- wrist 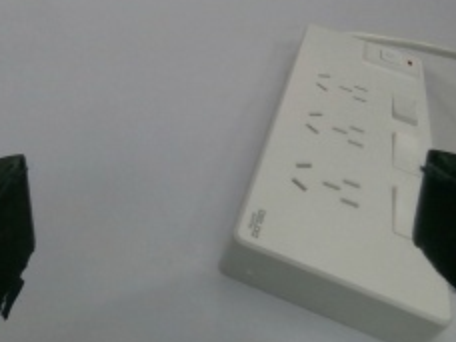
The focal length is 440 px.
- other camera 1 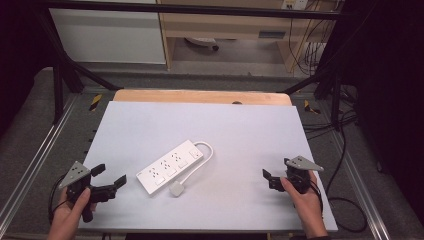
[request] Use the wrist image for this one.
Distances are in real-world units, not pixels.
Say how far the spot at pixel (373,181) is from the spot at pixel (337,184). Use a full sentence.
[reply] The spot at pixel (337,184) lies at a distance from the spot at pixel (373,181) of about 2 cm.
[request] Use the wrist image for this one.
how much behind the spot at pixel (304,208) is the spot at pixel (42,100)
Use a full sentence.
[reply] The extra depth of the spot at pixel (42,100) over the spot at pixel (304,208) is 4 cm.
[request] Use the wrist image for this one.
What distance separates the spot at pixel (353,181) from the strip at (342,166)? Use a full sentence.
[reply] The distance separating the spot at pixel (353,181) and the strip at (342,166) is roughly 1 cm.
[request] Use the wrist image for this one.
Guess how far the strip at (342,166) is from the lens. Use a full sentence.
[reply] From the lens, the strip at (342,166) is about 21 cm away.
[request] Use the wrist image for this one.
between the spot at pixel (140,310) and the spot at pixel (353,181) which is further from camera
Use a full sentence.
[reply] Looking at the spot at pixel (140,310) and the spot at pixel (353,181), the one further back is the spot at pixel (353,181).
